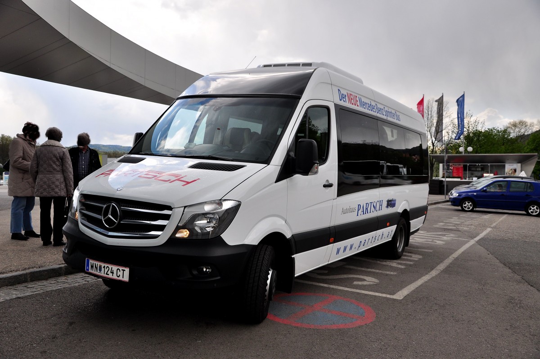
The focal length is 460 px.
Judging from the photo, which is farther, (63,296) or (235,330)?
(63,296)

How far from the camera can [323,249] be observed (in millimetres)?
5262

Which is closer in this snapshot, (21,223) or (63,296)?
(63,296)

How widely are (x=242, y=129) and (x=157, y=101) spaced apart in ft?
63.3

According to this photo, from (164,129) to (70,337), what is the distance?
2353 millimetres

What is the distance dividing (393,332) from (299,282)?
6.41 ft

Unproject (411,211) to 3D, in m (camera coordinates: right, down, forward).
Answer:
(2.69, 0.61, 8.66)

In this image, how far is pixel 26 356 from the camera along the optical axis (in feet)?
11.2

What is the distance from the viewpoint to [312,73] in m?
5.23

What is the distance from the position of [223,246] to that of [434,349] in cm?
201

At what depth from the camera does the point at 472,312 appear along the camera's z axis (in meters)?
5.07

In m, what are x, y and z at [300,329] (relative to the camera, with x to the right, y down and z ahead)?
(0.28, 1.40, 4.25)

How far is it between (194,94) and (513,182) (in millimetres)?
18601

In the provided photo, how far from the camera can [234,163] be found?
14.0 feet

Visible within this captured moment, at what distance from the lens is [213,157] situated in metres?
4.48

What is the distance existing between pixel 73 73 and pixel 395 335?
54.4ft

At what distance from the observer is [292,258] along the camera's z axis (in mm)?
4594

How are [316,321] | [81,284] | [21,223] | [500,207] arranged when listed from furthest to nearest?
[500,207] → [21,223] → [81,284] → [316,321]

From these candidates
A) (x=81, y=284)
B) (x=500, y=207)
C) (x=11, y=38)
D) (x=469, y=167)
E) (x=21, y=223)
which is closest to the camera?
(x=81, y=284)

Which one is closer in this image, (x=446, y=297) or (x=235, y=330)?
(x=235, y=330)

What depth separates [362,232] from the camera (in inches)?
250

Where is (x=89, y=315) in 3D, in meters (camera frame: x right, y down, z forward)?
(-1.73, 1.30, 4.39)

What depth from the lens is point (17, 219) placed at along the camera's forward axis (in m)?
7.49
